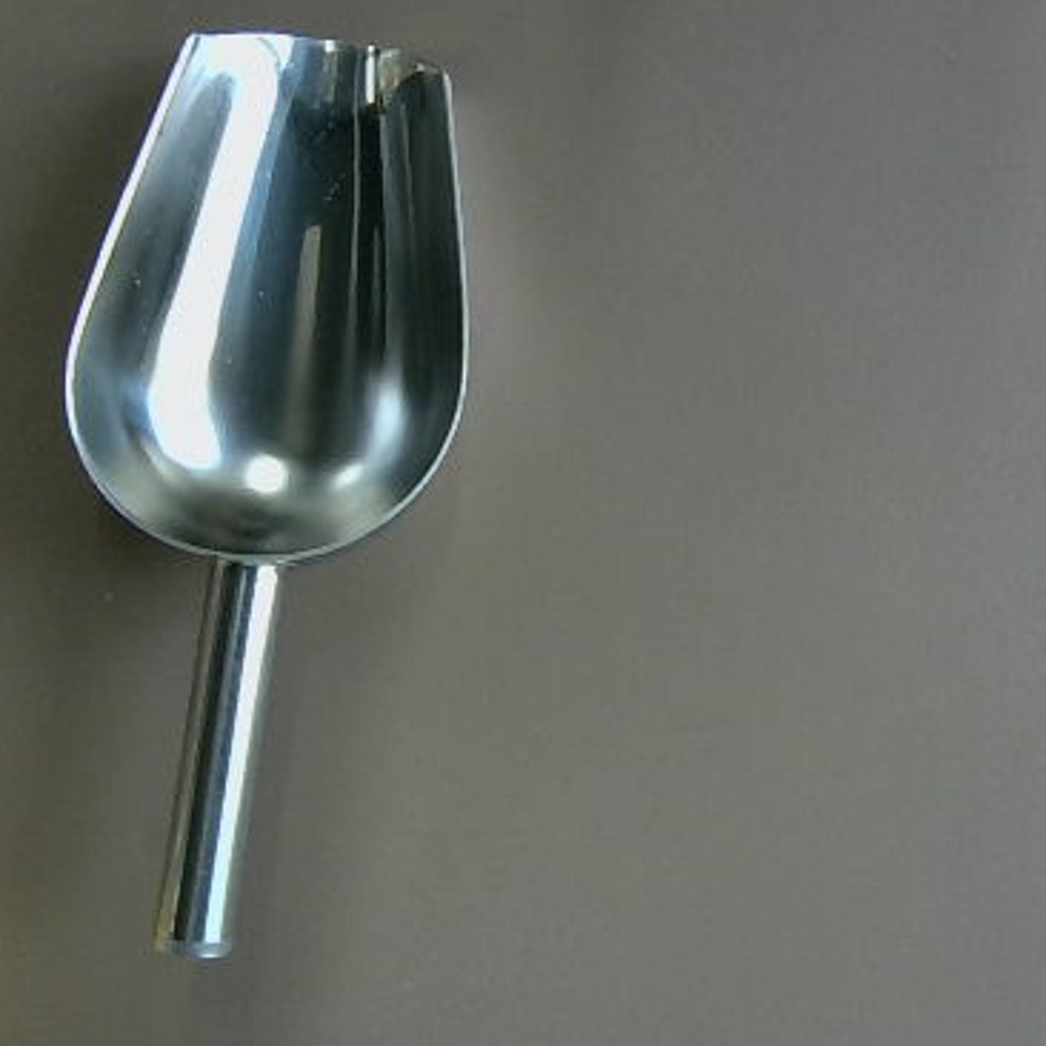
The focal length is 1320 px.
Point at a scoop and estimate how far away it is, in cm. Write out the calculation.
Location: (264, 364)
Endpoints: (71, 422), (368, 532)
Size in pixels = √((368 − 71)² + (532 − 422)²) = 317 px
True size ≈ 7.3 cm
Depth = focal length × true size / size in pixels = 1320 × 7.3 / 317 = 30.4 cm
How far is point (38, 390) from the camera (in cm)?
36.1
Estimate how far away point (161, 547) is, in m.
0.363
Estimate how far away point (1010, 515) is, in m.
0.370
